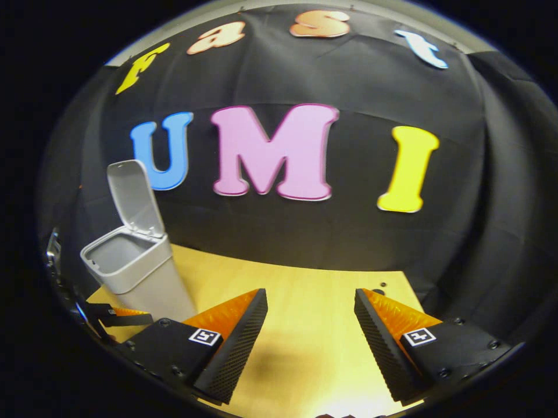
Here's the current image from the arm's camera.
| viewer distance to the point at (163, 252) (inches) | 13 |
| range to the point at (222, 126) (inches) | 20 |
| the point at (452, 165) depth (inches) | 17 |
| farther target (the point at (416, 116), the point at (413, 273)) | point at (413, 273) |
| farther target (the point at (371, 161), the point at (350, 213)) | point at (350, 213) |
